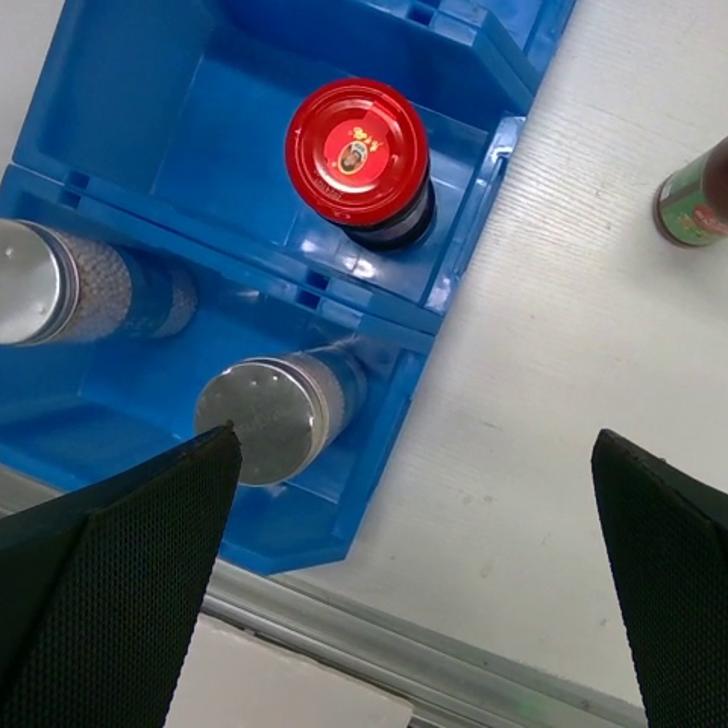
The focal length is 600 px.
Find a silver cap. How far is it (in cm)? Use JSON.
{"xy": [8, 276], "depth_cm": 26.4}
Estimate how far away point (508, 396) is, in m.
0.415
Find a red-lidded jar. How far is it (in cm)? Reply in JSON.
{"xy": [355, 137], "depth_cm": 27.0}
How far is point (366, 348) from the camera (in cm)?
40.9
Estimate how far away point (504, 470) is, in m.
0.419
